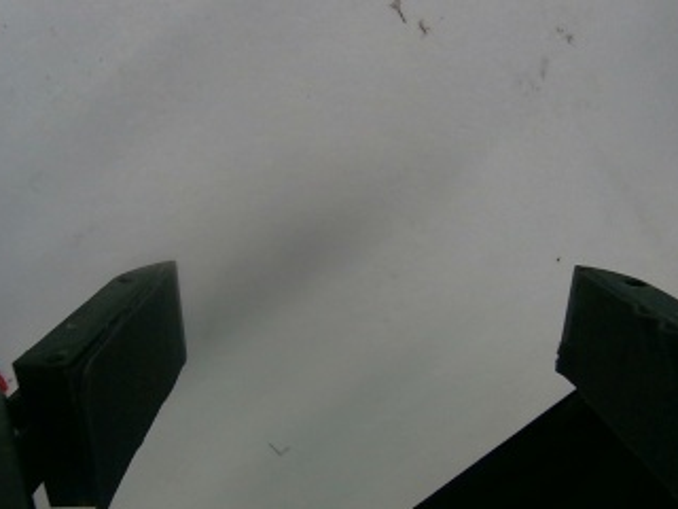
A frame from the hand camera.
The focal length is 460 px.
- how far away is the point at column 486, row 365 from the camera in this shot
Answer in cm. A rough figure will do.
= 19
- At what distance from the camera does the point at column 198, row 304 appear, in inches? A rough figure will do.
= 6
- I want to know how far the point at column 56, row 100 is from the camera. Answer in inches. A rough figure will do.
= 6
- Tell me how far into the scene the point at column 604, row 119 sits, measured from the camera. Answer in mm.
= 171
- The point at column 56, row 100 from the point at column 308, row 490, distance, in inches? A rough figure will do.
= 7
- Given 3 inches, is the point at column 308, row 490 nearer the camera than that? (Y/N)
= N
